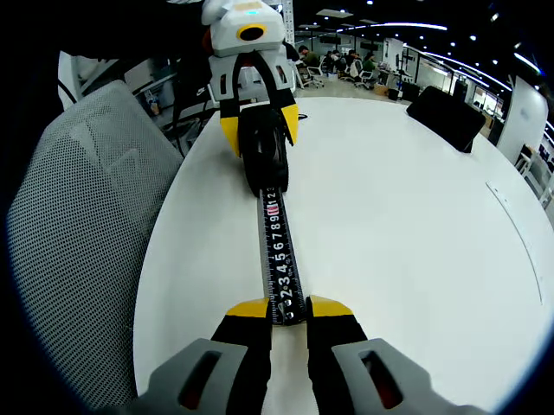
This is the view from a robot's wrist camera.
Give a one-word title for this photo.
Measuring
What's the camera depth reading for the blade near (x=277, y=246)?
14.4 cm
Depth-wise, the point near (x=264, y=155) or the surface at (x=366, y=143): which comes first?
The point near (x=264, y=155)
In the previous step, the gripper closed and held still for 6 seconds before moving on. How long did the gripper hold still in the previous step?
6 seconds
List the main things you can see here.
two grippers, tape measure, table, mesh chairs, people
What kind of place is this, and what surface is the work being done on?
an office, on a white table
